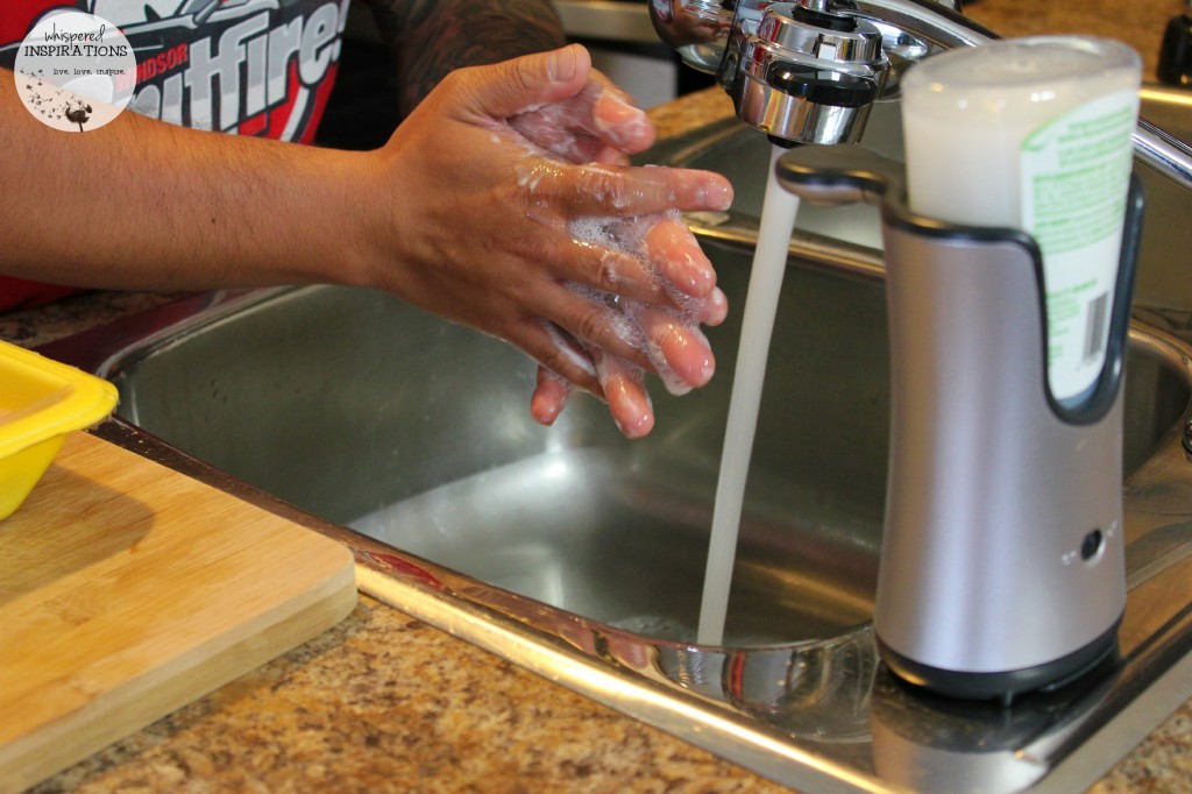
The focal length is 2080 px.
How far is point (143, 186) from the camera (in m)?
1.031
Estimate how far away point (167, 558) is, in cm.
81.2
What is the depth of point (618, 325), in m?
0.960
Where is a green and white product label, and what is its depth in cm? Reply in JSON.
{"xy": [1078, 228], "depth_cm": 67.4}
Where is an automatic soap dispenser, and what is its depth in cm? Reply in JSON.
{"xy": [992, 442], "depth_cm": 70.2}
